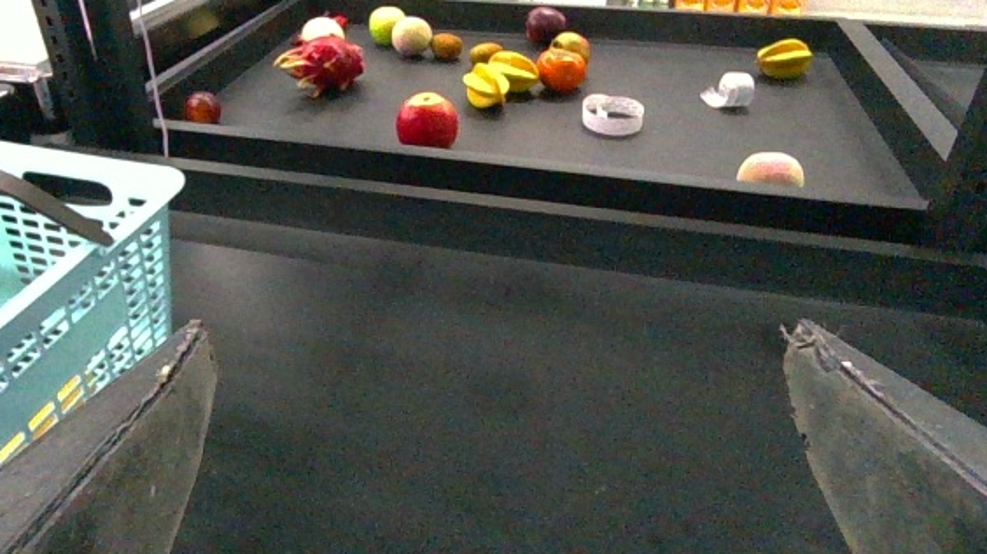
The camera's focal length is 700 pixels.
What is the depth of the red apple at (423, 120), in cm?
107.8
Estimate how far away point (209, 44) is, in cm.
138.9
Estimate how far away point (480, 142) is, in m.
1.116
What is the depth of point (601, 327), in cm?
71.4
